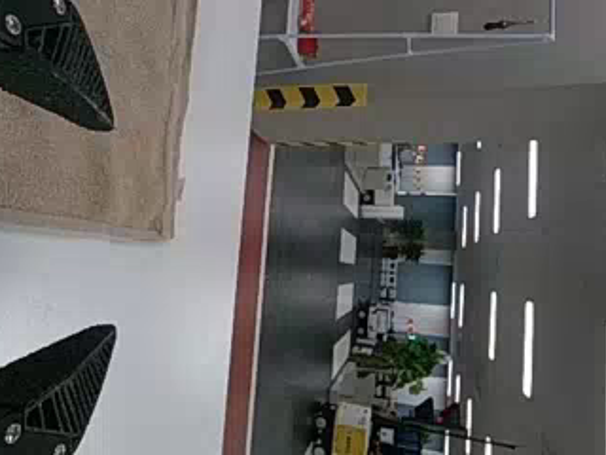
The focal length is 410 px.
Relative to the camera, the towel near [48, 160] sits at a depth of 0.9 ft.
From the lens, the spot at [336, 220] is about 20.6 ft away.
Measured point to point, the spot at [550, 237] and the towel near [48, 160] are 19.8 ft apart.
